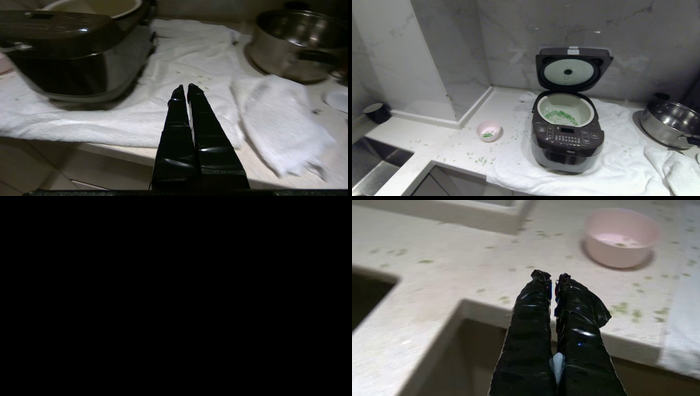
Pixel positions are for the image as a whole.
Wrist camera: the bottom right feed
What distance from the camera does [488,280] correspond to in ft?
1.639

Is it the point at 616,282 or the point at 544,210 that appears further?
the point at 544,210

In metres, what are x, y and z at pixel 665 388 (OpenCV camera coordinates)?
(0.198, 0.128, 0.482)

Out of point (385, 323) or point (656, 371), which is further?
point (656, 371)

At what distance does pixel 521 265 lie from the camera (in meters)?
0.527

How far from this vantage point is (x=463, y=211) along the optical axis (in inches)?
23.19

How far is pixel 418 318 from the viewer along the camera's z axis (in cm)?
43.3

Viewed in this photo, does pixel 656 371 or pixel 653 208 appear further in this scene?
pixel 653 208

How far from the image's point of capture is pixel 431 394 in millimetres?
463

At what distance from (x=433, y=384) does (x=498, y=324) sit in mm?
122

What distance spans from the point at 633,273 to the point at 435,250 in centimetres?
31.1

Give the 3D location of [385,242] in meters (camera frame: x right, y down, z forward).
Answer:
(-0.227, -0.090, 0.555)

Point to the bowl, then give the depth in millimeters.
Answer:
[621,236], 596 millimeters

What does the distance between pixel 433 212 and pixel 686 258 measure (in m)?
0.433

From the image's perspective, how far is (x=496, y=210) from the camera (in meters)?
0.572

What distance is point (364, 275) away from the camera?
20.28 inches

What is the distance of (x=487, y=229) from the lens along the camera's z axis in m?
0.594
